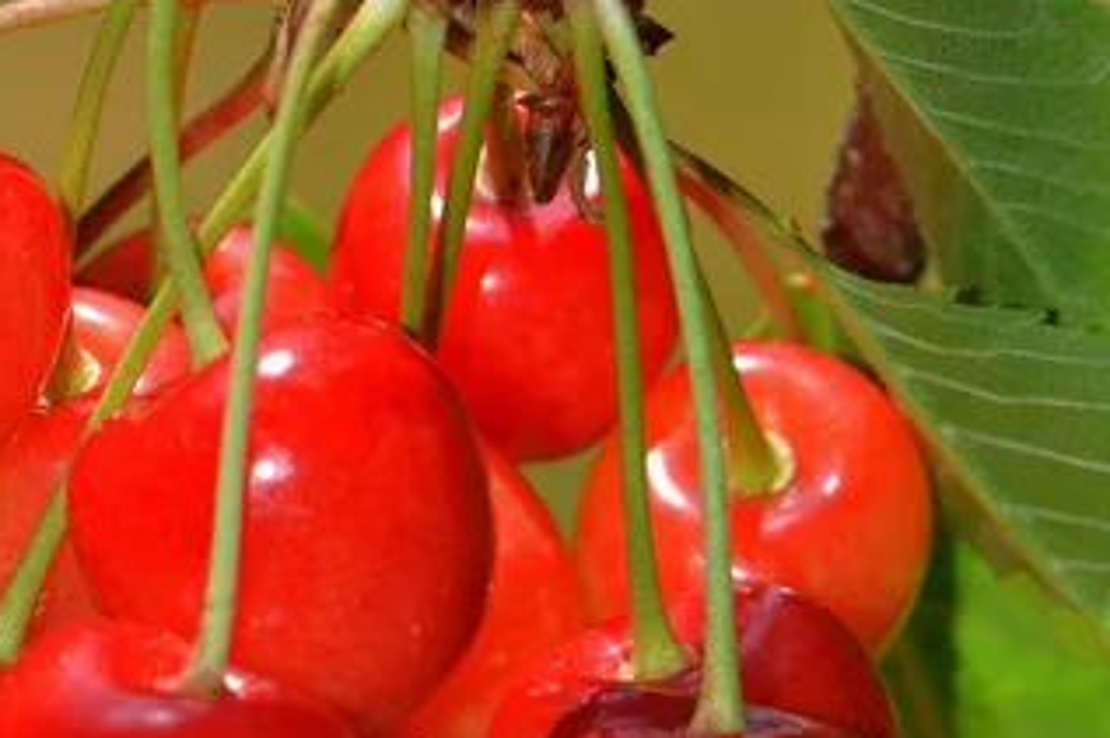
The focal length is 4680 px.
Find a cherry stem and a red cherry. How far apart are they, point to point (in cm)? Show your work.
Cherry stem: at (698, 355), depth ≈ 23.8 cm
Red cherry: at (306, 515), depth ≈ 23.1 cm
Difference in the image plane ≈ 2.2 cm
Depth difference = 23.8 − 23.1 = 0.7 cm
Straight-line distance = √(difference in the image plane² + depth difference²) = √(2.2² + 0.7²) = 2.3 cm
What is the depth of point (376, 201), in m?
0.27
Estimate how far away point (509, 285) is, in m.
0.26
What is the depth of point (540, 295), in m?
0.26
